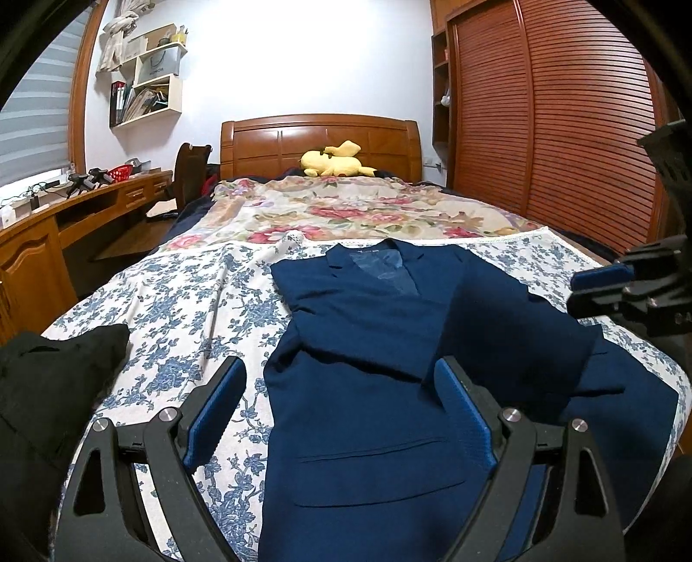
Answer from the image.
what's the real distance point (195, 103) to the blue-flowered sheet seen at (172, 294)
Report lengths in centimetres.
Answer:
Around 174 cm.
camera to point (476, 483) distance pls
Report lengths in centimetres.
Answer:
14 cm.
